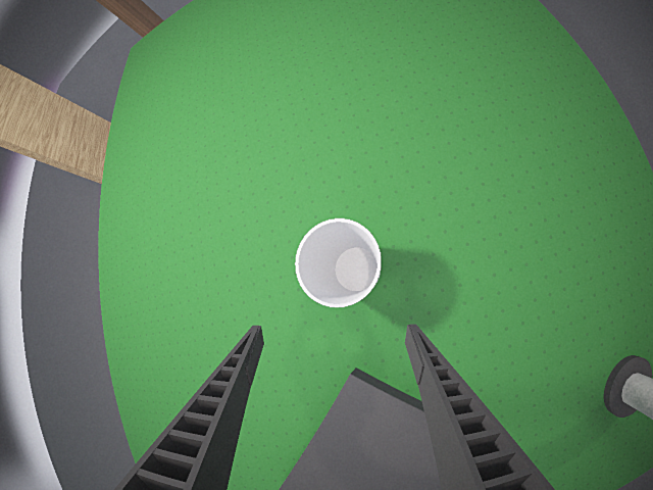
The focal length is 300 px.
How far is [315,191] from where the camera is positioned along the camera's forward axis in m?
0.43

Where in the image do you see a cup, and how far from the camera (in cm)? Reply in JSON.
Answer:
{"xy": [338, 262], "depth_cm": 39.6}

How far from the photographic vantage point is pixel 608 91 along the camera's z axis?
0.951 ft

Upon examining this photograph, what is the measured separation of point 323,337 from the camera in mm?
390

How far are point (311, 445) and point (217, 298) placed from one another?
27.0 cm

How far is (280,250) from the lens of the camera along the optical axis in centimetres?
43.2

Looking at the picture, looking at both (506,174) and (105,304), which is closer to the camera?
(506,174)

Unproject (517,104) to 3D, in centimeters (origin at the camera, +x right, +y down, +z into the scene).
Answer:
(28.9, -21.2, 34.7)

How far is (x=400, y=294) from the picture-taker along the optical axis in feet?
1.21

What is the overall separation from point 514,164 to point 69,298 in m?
2.80

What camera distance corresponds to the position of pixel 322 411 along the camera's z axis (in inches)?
14.68

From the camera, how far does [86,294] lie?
1645 mm

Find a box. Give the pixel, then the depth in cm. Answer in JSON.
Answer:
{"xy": [368, 442], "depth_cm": 31.5}

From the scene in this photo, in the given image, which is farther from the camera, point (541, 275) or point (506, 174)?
point (506, 174)

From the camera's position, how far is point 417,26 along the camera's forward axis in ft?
1.38

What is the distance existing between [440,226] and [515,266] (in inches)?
4.52

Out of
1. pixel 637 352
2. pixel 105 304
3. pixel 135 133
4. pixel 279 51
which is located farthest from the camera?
pixel 135 133

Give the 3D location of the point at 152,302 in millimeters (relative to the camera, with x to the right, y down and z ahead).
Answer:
(-344, 114, 507)

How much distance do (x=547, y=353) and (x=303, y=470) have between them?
36.7 centimetres
